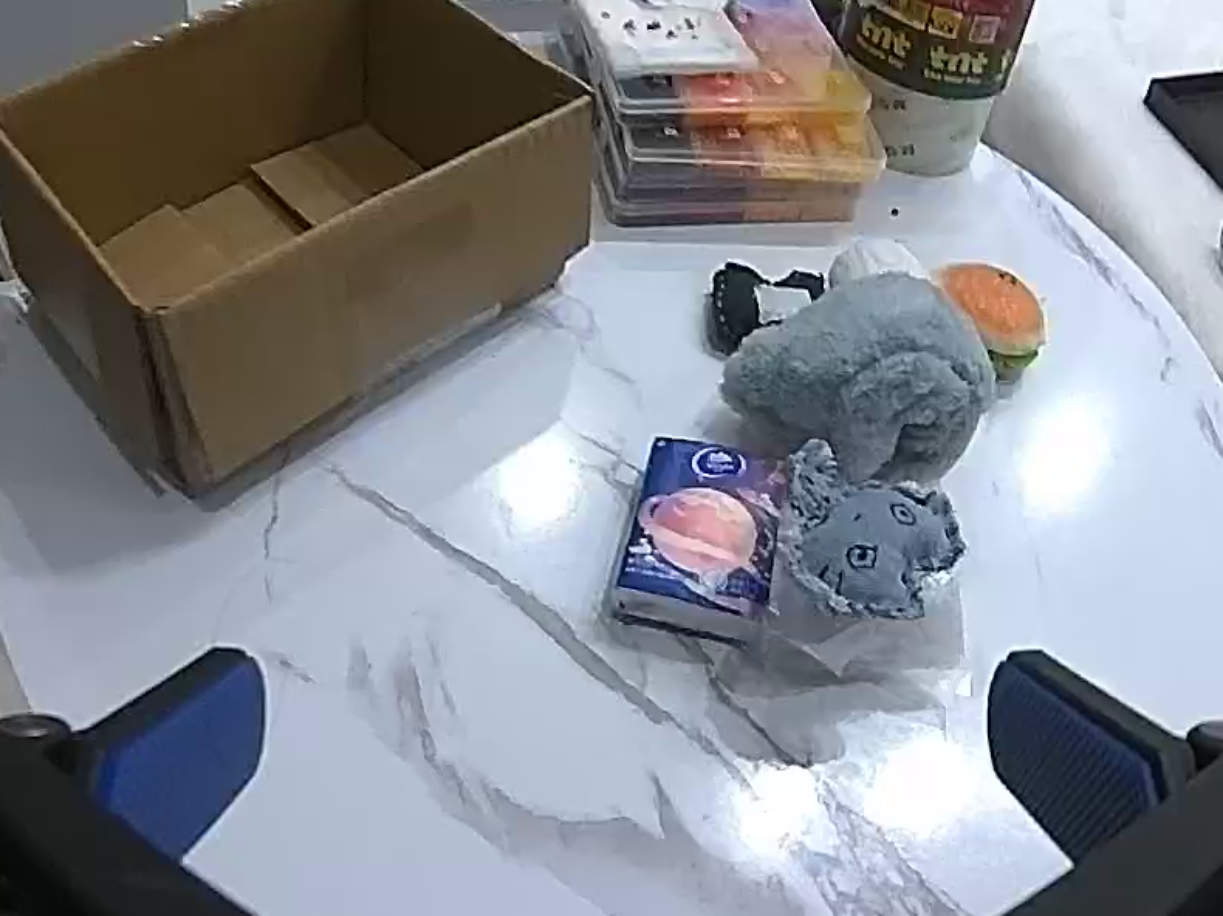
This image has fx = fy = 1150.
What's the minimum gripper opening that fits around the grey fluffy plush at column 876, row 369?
8.3 cm.

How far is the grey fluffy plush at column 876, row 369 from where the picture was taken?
39.8 cm.

